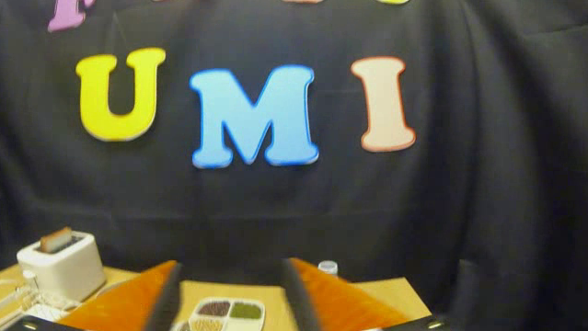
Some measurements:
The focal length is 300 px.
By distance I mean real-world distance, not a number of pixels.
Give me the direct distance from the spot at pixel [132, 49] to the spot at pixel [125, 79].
About 0.113 m
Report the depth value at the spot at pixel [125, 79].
About 0.751 m
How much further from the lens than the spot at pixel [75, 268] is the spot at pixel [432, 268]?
About 0.346 m
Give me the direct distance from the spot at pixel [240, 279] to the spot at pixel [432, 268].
About 0.615 m
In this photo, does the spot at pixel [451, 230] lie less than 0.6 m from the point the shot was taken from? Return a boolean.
False
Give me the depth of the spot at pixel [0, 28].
About 0.617 m
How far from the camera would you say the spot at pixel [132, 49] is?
About 0.745 m
